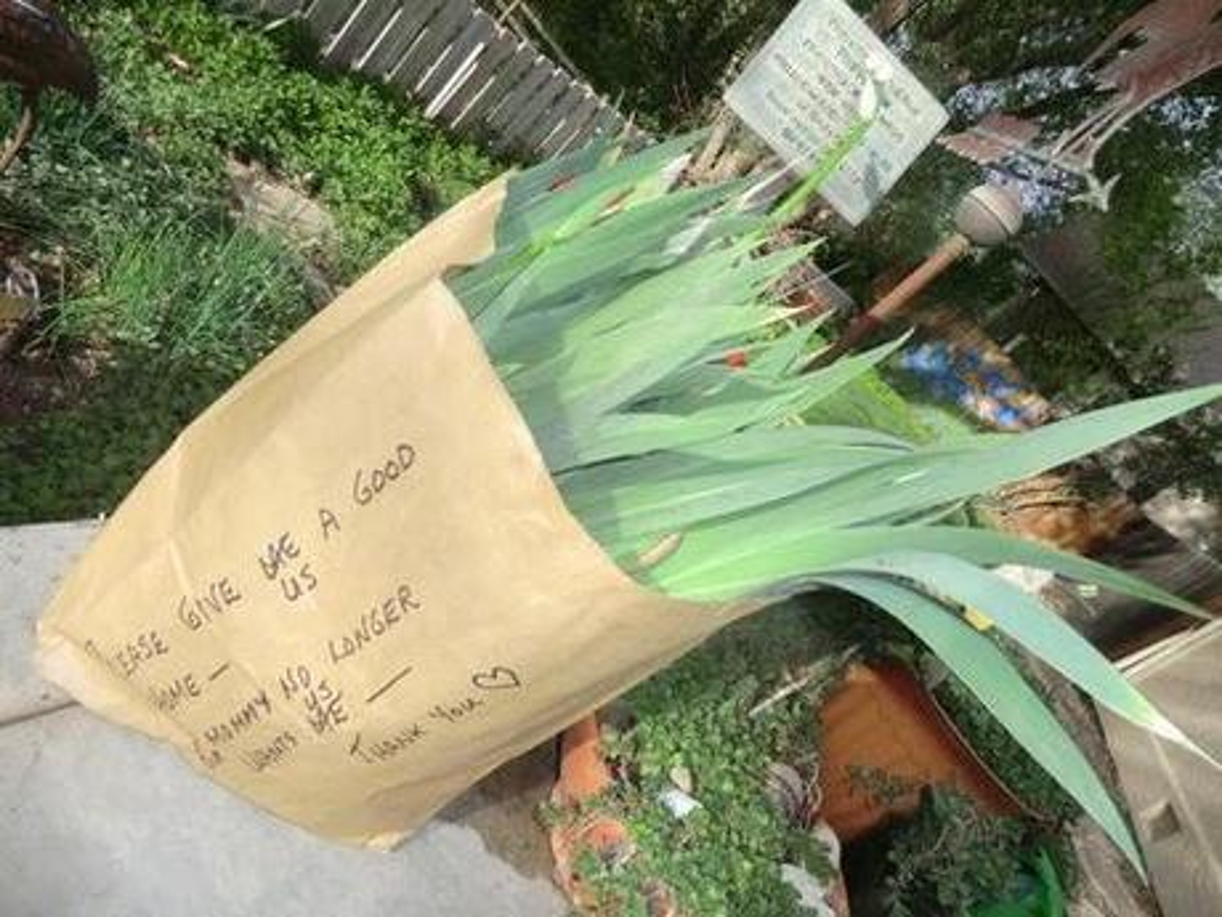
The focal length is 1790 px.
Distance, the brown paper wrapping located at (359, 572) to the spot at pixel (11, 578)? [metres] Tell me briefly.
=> Looks like 0.37 meters.
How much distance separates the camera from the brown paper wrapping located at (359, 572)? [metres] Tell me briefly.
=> About 1.30 meters from the camera.
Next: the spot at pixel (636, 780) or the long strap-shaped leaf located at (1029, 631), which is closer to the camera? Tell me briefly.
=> The long strap-shaped leaf located at (1029, 631) is closest.
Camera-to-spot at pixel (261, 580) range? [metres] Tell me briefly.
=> The depth is 1.33 meters.
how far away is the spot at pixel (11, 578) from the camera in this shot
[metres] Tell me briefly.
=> Looks like 1.49 meters.
